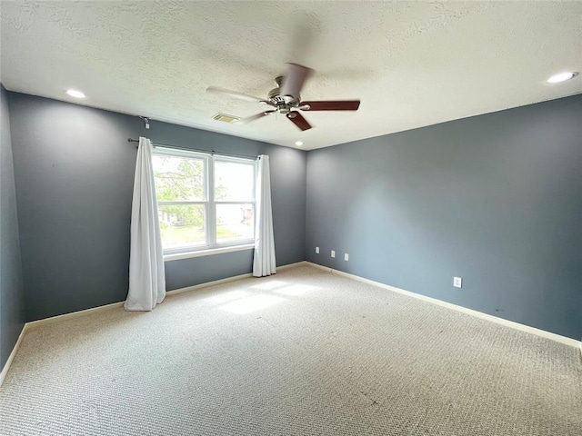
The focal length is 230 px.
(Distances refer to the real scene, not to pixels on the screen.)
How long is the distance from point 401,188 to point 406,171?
0.26 meters

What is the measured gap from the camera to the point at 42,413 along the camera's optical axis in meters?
1.49

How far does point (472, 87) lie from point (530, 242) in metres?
1.74

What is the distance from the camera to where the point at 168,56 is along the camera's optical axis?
1.68 meters

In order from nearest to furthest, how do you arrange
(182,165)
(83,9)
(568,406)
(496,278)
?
1. (83,9)
2. (568,406)
3. (496,278)
4. (182,165)

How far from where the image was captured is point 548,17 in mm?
1269

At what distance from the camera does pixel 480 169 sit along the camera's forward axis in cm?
276

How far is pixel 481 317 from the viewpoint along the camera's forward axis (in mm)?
2793

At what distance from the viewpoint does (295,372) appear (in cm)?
188

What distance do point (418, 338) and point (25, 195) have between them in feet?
14.0

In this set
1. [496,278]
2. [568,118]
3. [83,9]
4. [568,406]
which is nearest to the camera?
[83,9]

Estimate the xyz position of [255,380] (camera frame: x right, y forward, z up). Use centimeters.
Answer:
(-28, 180, -125)

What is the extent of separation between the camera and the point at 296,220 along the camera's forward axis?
4816mm

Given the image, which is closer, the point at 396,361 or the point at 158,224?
the point at 396,361

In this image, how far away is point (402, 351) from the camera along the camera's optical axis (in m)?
2.17

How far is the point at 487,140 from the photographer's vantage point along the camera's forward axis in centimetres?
270

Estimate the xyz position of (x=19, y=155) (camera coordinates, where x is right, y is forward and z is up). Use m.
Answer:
(-2.72, 2.34, 0.62)

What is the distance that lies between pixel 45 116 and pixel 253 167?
2.60 metres

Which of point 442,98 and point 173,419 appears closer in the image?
point 173,419

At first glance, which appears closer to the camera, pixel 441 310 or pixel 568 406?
pixel 568 406

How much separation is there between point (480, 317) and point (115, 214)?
4.62 m

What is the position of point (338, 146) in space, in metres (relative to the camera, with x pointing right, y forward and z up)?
(0.88, 4.32, 1.32)

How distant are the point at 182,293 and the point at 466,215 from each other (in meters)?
3.96
